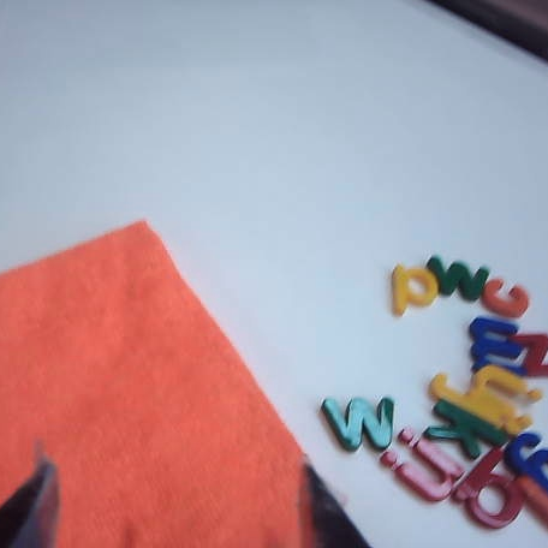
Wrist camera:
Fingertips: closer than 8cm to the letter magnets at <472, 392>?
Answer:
no
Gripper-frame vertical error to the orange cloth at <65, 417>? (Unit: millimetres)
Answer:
down by 94mm
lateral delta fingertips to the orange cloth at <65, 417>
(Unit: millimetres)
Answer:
left by 60mm
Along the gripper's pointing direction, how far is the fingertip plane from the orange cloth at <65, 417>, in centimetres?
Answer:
10cm
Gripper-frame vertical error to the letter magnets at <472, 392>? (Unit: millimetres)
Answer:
down by 105mm
